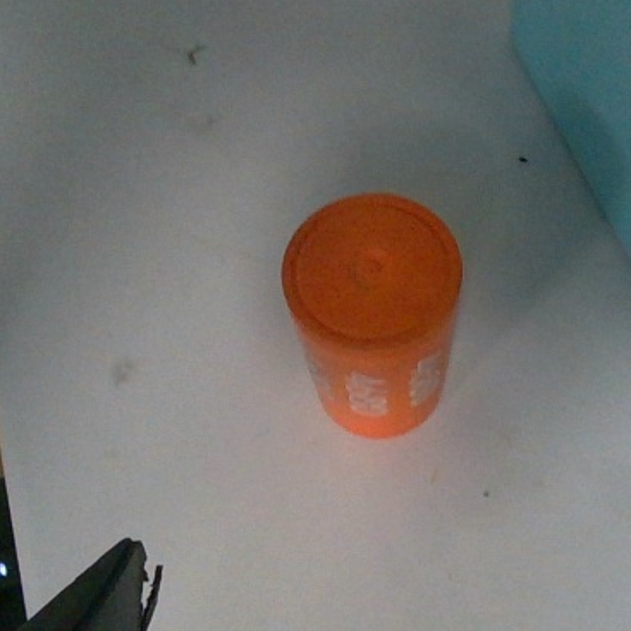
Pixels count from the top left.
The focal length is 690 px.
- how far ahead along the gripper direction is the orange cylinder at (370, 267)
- 9.1 centimetres.
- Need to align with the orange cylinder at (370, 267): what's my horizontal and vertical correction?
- Left by 0.0 centimetres / up by 1.0 centimetres.
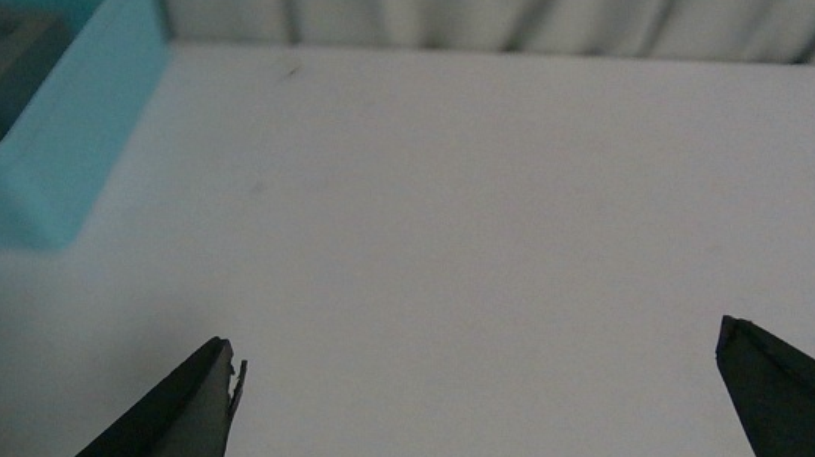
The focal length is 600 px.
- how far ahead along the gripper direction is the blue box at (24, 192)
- 23.5 centimetres.
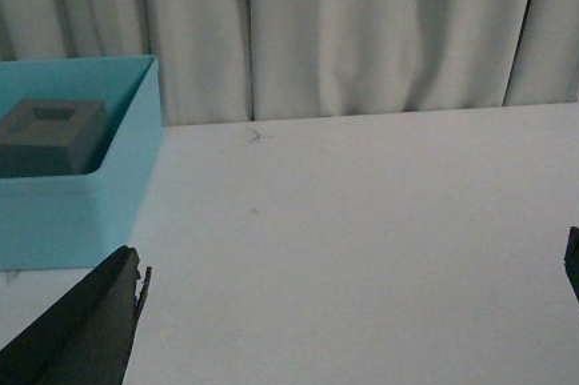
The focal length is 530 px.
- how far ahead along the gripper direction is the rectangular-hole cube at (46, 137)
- 34.1 centimetres.
